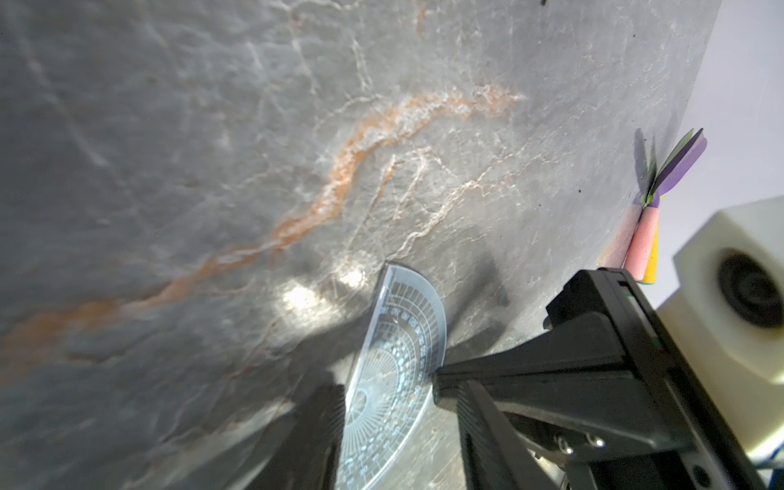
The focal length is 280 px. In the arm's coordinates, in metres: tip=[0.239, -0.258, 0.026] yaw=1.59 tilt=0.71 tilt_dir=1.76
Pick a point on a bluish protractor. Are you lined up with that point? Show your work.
Bluish protractor: at (394, 374)
Where the gripper would land if lowered vertically: (369, 370)
Offset right in the image ~ 0.012 m
Offset up in the image ~ -0.009 m
Image right, in the arm's axes = (cos(yaw), sin(yaw)) = (cos(1.59), sin(1.59)) = (-0.019, 1.000)
Image up, in the arm's axes = (-sin(yaw), cos(yaw)) = (-1.000, -0.019)
Move = offset right * image right + offset up * image up = 0.012 * (-0.019, 1.000) + (-0.009) * (-1.000, -0.019) = (0.009, 0.012) m
New position = tip + move = (0.239, -0.258) + (0.009, 0.012) = (0.248, -0.246) m
Length of the move = sqrt(0.009**2 + 0.012**2) = 0.015 m
Lined up (within 0.02 m)? 0.015 < 0.02, so yes
